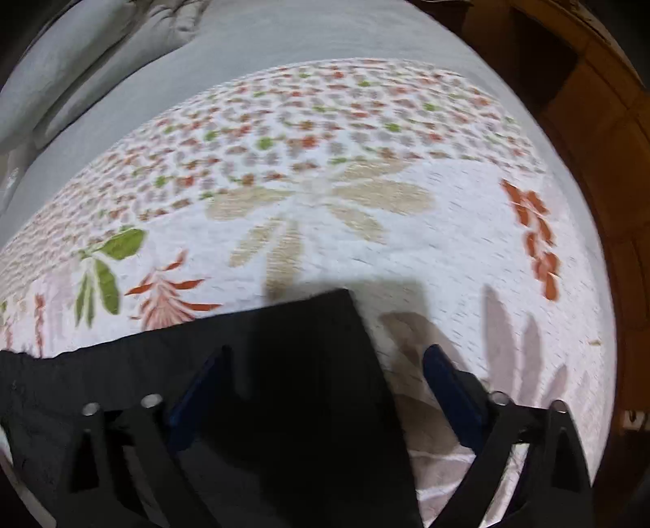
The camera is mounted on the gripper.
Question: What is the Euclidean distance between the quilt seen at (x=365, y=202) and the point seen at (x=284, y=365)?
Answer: 10.8 centimetres

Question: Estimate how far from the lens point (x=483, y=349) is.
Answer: 12.3 centimetres

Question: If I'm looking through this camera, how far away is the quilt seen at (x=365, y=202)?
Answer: 15.1 centimetres

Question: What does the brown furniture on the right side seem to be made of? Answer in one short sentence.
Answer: It seems to be made of wood.

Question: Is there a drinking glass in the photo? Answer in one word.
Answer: No

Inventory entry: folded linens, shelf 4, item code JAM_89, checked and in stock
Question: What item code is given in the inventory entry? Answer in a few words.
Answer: JAM_89

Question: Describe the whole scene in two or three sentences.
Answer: A wide-angle view looks down on a pale surface covered with fabric printed with leaves in green, orange, beige and mauve. A black piece of cloth lies across the lower left, with two dark gripper fingers reaching in from the bottom edge. Grey fabric surrounds the print at the top, and brown wooden furniture stands on the right.

